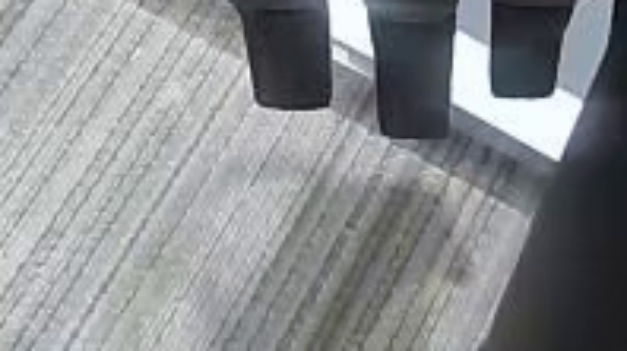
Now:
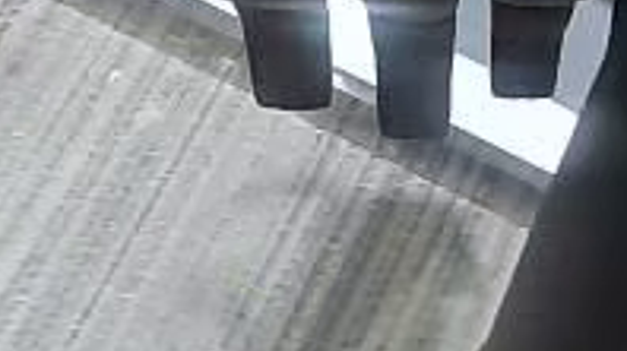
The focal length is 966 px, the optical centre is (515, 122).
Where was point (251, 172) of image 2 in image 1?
[270, 155]
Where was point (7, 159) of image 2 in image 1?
[29, 132]
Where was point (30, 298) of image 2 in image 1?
[47, 271]
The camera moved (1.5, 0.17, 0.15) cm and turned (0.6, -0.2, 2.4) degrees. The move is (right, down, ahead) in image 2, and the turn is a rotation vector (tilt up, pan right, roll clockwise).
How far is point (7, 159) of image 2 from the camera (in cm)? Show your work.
In image 1: (29, 132)
Lens distortion: small
With the camera's turn undone = (29, 132) rotated by (-0.6, 0.2, -2.4) degrees = (34, 162)
Disparity in x = 34 − 7 = 27 px
Pixels from centre = 34 − 515 = -481 px
Depth = (focal length × move right − pixels from centre × move ahead) / disparity = (966 × 1.5 − (-481) × 0.15) / 27 = (1449 − (-72.15)) / 27 = 1521.15 / 27 = 56.3 cm
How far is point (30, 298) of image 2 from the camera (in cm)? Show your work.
In image 1: (47, 271)
Lens distortion: small
With the camera's turn undone = (47, 271) rotated by (-0.6, 0.2, -2.4) degrees = (57, 301)
Disparity in x = 57 − 30 = 27 px
Pixels from centre = 57 − 515 = -458 px
Depth = (focal length × move right − pixels from centre × move ahead) / disparity = (966 × 1.5 − (-458) × 0.15) / 27 = (1449 − (-68.7)) / 27 = 1517.7 / 27 = 56.2 cm
